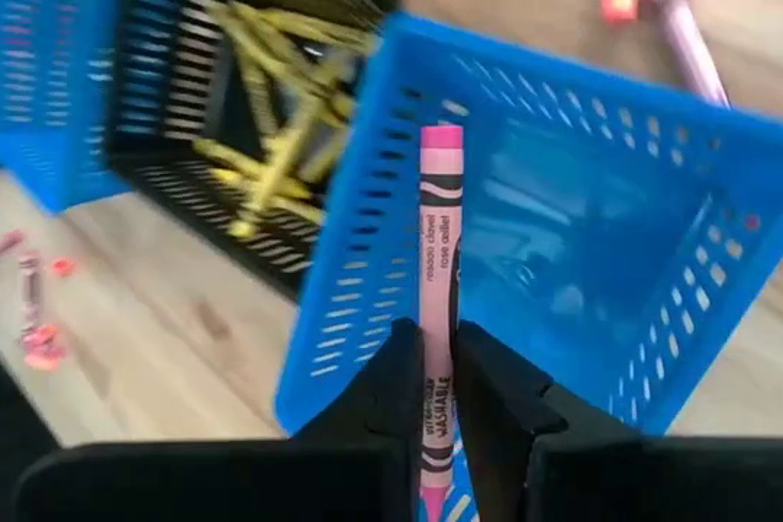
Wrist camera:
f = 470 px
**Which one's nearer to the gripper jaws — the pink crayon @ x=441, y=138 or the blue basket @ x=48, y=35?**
The pink crayon.

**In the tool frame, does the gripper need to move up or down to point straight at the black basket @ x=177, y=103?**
Up.

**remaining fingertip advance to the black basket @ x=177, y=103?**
16.4 centimetres.

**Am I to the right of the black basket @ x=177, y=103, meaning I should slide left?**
Yes.

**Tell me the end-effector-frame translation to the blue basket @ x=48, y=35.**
Left by 23.7 centimetres / up by 8.6 centimetres / forward by 23.4 centimetres.

